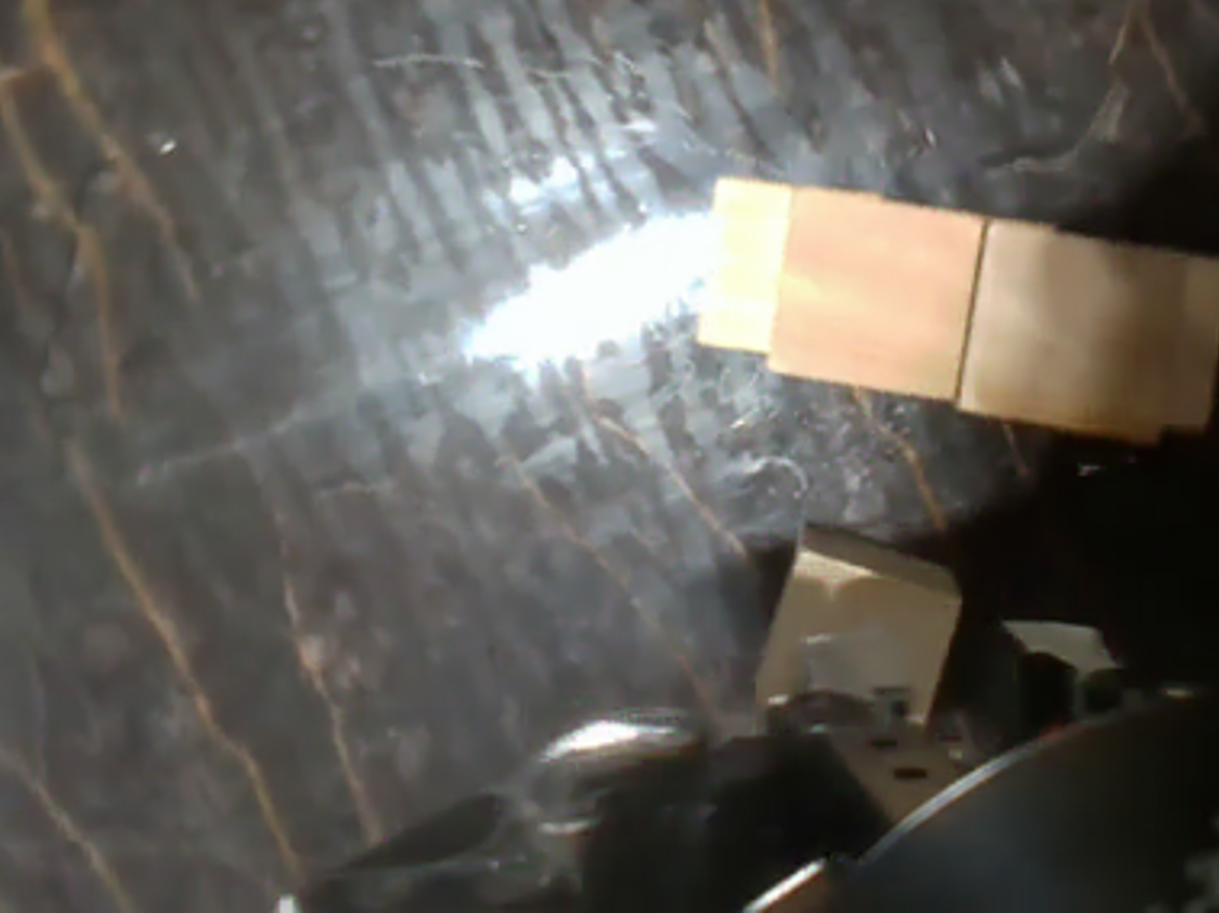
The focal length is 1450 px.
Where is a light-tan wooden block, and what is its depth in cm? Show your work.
Location: (882, 255)
Edge pixels: (783, 277), (971, 308)
Span in pixels = √((971 - 783)² + (308 - 277)²) = 191 px
Actual span ≈ 2.9 cm
Depth = focal length · actual span / span in pixels = 1450 · 2.9 / 191 = 22.0 cm
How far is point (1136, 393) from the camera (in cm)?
23.4
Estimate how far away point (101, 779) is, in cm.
29.9
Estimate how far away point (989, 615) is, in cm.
28.3
